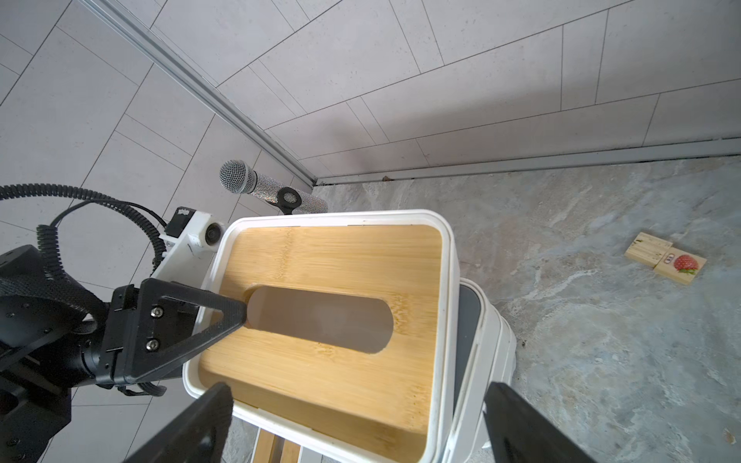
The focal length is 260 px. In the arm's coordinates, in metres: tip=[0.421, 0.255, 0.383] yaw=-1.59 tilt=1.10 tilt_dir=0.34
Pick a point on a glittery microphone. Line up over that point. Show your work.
Glittery microphone: pixel (272, 192)
Spot straight below the gripper: (430, 398)
Error right in the picture: about -0.273 m
Error up in the picture: about 0.303 m
Picture right, in the arm's axes = (cos(yaw), sin(yaw)) = (cos(-1.59), sin(-1.59)) = (-0.019, -1.000)
Picture up, in the arm's axes = (-sin(yaw), cos(yaw)) = (1.000, -0.019)
Move = error right * picture right + error up * picture up = -0.273 * (-0.019, -1.000) + 0.303 * (1.000, -0.019) = (0.308, 0.267) m
Target = tip + move = (0.421, 0.255) + (0.308, 0.267) = (0.729, 0.522) m
Distance to move = sqrt(0.308^2 + 0.267^2) = 0.408 m
Lined up to begin with (within 0.02 m)? 0.408 >= 0.02, so no
